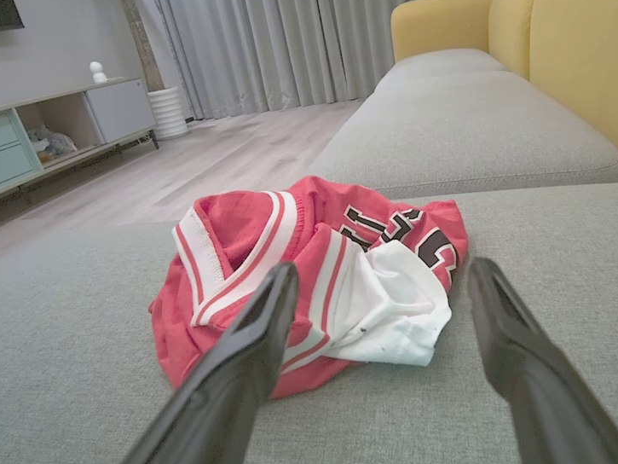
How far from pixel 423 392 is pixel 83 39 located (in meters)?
3.561

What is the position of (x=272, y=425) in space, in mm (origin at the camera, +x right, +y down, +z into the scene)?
(-19, 104, 229)

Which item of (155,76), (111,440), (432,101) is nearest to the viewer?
(111,440)

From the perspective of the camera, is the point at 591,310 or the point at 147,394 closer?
the point at 591,310

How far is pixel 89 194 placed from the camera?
2429 mm

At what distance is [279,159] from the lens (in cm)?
231.8

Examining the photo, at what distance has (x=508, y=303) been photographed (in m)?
0.087

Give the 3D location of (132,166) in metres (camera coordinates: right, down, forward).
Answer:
(-1.084, -0.405, 2.836)

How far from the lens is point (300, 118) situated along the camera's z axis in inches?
132.24

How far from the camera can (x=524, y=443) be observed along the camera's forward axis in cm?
6.7

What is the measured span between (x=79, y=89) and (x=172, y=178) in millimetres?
816

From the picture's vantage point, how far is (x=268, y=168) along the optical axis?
7.205 feet

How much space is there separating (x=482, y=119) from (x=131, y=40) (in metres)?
3.438

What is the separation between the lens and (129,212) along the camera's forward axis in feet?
6.469

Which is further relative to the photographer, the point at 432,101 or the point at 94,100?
the point at 94,100

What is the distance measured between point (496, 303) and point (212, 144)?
305.8 cm

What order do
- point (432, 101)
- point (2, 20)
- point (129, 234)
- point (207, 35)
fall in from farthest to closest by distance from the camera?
point (207, 35)
point (2, 20)
point (432, 101)
point (129, 234)

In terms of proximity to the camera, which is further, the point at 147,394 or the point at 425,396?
the point at 147,394

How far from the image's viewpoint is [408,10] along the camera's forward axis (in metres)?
2.627

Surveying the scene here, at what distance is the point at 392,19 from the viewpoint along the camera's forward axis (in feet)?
8.872

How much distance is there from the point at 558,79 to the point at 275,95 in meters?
3.182

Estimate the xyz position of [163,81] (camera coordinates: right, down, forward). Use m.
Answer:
(-1.142, -1.197, 3.591)

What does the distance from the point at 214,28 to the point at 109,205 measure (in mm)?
2351
